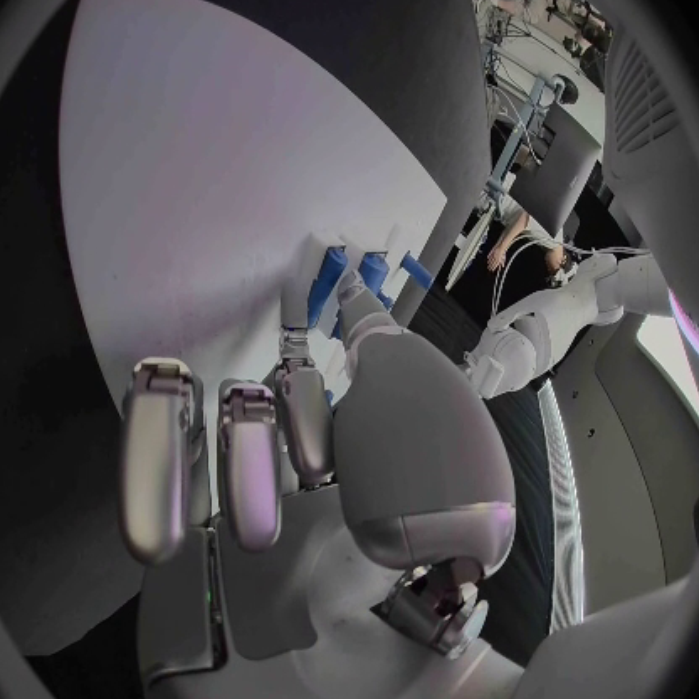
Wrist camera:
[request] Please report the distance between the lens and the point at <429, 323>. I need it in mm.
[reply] 2110 millimeters
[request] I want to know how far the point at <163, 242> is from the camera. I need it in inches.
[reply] 2.3 inches
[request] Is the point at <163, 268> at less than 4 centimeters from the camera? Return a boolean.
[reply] False
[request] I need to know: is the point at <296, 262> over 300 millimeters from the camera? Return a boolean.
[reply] False
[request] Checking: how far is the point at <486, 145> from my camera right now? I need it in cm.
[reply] 32.4 centimeters
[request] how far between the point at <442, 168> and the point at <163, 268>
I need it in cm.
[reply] 29.0 centimeters
